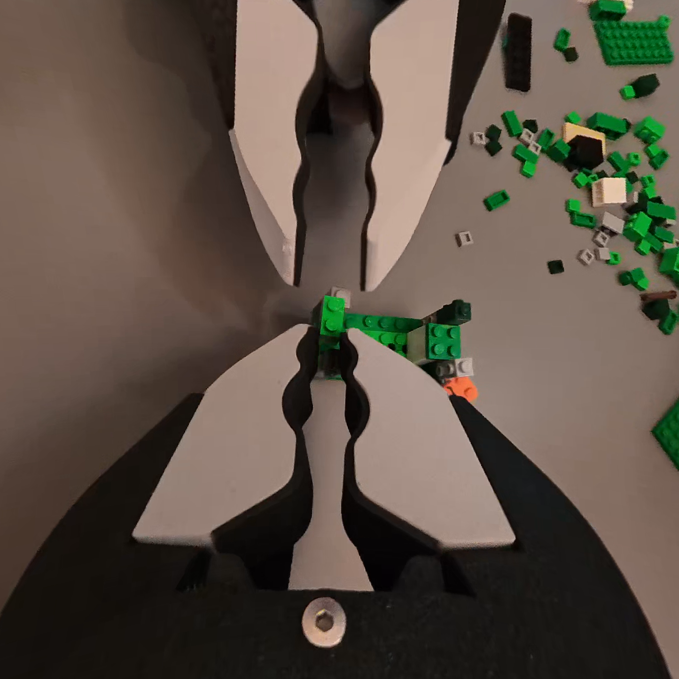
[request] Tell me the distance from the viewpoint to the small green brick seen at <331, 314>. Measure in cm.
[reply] Looks like 14.1 centimeters.
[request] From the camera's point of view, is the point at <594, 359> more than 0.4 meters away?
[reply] Nope.
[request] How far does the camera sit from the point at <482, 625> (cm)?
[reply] Estimated at 4.8 centimeters.
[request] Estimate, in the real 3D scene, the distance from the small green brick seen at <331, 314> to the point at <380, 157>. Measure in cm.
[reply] Around 5.5 centimeters, point to point.
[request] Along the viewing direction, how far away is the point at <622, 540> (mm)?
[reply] 224 millimeters from the camera.
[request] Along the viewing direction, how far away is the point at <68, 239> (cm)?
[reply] Its depth is about 17.5 centimeters.
